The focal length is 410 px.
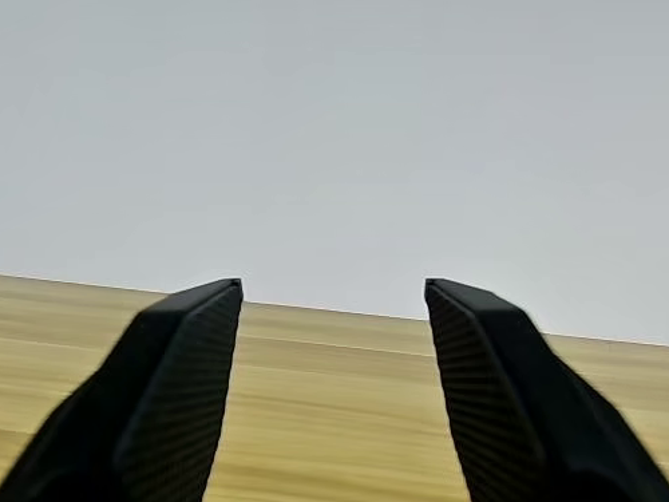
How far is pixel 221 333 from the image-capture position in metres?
0.089

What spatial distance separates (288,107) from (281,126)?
0.109 feet

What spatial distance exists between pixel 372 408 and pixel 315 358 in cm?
13.9

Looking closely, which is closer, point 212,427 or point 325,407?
point 212,427

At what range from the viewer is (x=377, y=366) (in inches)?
19.33

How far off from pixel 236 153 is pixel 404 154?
293mm

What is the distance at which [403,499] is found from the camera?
0.256 m

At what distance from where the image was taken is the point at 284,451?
30.1 centimetres

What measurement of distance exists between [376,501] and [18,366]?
0.388m

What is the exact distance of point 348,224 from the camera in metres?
0.715

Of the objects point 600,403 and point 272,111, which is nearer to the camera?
point 600,403

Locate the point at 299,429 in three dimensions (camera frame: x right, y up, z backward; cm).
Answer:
(-2.9, -14.6, -33.3)

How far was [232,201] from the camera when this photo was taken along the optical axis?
728mm

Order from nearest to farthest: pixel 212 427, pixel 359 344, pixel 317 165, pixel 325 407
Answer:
pixel 212 427 < pixel 325 407 < pixel 359 344 < pixel 317 165

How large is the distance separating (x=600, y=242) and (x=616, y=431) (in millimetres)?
742

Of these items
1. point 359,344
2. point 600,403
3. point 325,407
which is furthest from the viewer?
point 359,344

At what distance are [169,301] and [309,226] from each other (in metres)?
0.644

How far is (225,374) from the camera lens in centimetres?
9.4

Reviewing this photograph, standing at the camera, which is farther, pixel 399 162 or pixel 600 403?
pixel 399 162

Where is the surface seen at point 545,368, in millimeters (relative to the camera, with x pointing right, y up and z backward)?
(32, -18, -62)

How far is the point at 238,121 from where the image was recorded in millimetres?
706

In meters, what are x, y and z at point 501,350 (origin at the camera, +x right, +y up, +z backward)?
(0.027, -0.016, -0.065)

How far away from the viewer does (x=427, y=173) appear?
2.267 feet
